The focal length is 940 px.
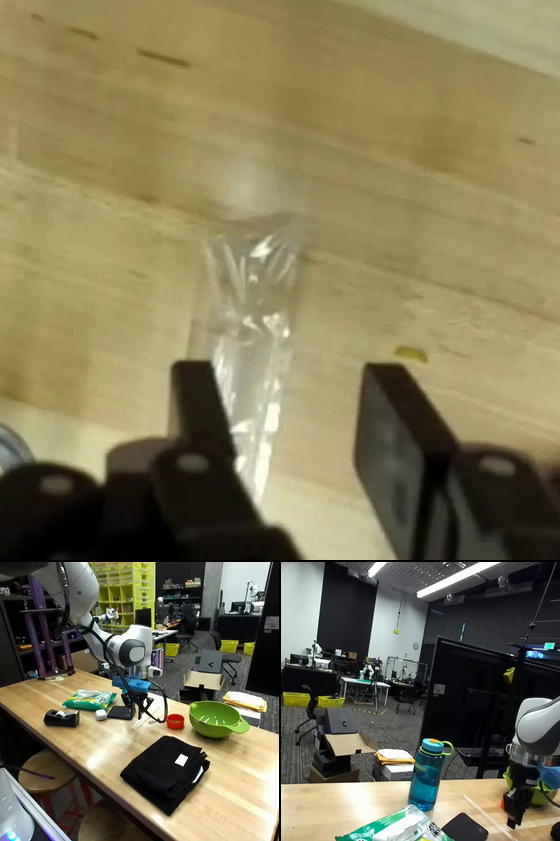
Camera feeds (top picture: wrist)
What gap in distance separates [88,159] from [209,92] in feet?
0.097

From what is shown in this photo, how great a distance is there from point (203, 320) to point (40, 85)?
0.209 ft

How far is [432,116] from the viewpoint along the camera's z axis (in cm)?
21.6

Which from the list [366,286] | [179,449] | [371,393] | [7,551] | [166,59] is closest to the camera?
[7,551]

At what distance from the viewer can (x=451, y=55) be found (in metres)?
0.214

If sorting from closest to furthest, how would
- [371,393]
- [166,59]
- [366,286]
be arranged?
[371,393], [166,59], [366,286]

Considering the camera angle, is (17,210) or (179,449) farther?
(17,210)

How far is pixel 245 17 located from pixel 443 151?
5.3cm

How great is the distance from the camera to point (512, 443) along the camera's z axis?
23.7 cm

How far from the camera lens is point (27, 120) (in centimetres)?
19.8

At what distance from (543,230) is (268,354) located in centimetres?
6.9

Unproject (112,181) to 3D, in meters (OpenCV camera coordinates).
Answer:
(-0.037, -0.022, 0.204)

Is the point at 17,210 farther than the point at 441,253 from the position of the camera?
No

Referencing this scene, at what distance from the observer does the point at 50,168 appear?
0.201 m

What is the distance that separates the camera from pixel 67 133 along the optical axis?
0.200 m

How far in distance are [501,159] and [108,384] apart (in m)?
0.102

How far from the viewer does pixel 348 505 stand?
0.232 m

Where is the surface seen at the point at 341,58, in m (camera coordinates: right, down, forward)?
(0.012, -0.048, 0.209)

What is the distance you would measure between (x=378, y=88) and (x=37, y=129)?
7.4cm

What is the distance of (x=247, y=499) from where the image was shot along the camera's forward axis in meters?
0.119

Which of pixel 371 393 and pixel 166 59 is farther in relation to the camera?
pixel 166 59

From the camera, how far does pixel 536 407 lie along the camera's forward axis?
236mm

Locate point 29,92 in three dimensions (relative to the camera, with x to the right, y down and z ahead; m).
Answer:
(-0.053, -0.040, 0.197)
